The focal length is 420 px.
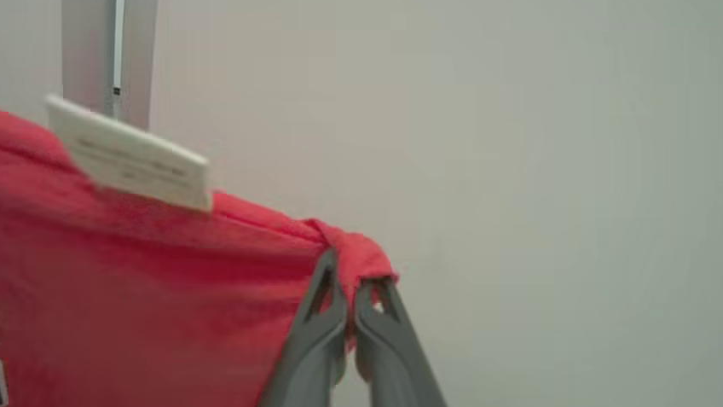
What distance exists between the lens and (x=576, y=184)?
0.377m

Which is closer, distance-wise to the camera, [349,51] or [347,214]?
[349,51]

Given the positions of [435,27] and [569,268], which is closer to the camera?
[435,27]

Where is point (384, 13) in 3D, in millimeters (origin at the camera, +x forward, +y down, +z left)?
(344, -151, -19)

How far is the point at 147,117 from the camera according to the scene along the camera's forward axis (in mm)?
367

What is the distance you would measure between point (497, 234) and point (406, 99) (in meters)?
0.147

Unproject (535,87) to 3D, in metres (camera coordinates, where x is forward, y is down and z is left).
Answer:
(0.357, -0.094, -0.141)

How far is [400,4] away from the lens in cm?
34.2

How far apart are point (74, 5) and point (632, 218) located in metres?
0.517

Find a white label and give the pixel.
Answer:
(131,155)

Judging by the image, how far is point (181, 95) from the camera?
0.361m

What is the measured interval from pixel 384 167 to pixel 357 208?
0.044 meters

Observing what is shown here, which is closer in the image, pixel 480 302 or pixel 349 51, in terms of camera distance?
pixel 349 51

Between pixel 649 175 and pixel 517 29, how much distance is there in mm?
171

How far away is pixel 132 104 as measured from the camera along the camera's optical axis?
0.364 meters

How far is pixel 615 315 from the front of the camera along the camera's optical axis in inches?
16.13

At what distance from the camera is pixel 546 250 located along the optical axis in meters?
0.393

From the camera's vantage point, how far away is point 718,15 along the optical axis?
341 mm
